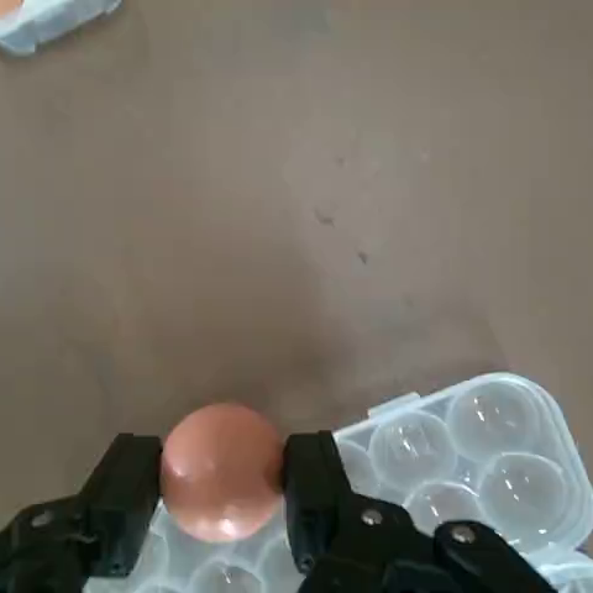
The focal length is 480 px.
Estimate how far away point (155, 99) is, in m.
0.303
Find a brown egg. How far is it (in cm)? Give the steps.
Pixel: (222, 451)
Edge pixels: (222, 404), (222, 541)
Size in the image = 541 - 404 = 137 px
True size ≈ 3.6 cm
Distance = focal length · true size / size in the image = 480 · 3.6 / 137 = 12.6 cm
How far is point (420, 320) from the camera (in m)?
0.297
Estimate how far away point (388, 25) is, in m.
0.283
